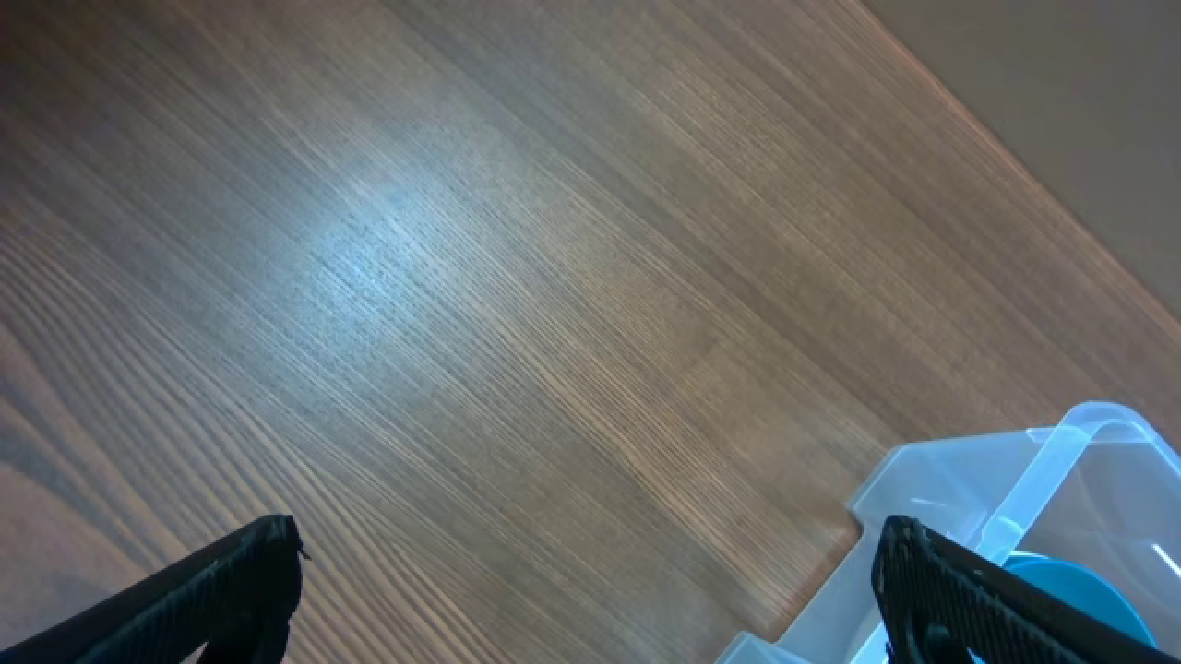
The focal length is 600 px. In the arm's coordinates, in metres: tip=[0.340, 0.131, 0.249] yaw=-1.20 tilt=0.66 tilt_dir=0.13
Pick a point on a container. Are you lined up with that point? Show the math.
Container: at (1084, 491)
Going straight down, the gripper lands at: (506, 470)
Gap right in the picture ≈ 0.300 m
Gap up in the picture ≈ -0.007 m
Picture right, in the arm's axes = (cos(yaw), sin(yaw)) = (cos(-1.20), sin(-1.20)) = (0.362, -0.932)
Picture up, in the arm's axes = (-sin(yaw), cos(yaw)) = (0.932, 0.362)
Move = gap right × picture right + gap up × picture up = 0.300 × (0.362, -0.932) + (-0.007) × (0.932, 0.362) = (0.102, -0.282) m
New position = tip + move = (0.340, 0.131) + (0.102, -0.282) = (0.442, -0.151) m
Length of the move = √(0.102² + (-0.282)²) = 0.300 m
Lined up (within 0.02 m)? 0.300 ≥ 0.02, so no
